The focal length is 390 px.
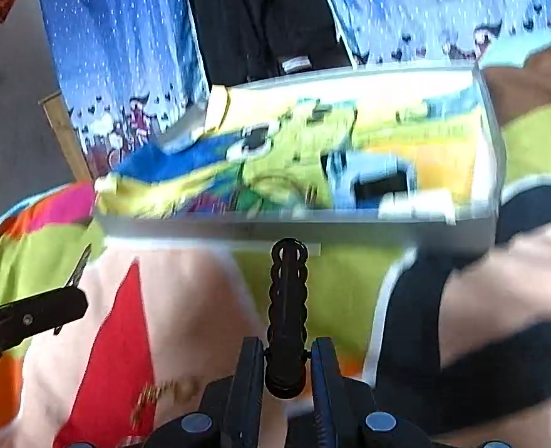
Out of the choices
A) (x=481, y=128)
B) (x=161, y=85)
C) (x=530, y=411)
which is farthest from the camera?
(x=161, y=85)

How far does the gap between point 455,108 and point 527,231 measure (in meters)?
0.16

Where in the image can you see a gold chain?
(156,391)

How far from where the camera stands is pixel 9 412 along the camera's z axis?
11.07 inches

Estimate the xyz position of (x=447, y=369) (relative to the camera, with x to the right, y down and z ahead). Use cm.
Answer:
(9.5, 8.0, 18.7)

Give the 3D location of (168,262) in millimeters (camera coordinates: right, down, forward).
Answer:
(-91, 32, 318)

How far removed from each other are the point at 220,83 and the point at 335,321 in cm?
98.1

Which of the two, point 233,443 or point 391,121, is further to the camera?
point 391,121

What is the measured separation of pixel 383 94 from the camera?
0.40m

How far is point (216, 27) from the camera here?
972 mm

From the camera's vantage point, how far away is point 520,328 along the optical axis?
16.6 centimetres

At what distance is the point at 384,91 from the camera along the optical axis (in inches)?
15.76

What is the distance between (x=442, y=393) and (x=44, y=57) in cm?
285.7

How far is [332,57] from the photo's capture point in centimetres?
108.6

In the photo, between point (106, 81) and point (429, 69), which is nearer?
point (429, 69)

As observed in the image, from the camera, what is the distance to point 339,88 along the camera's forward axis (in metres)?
0.43

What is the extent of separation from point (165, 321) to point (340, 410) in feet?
0.80

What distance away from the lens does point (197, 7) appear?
95.0 cm
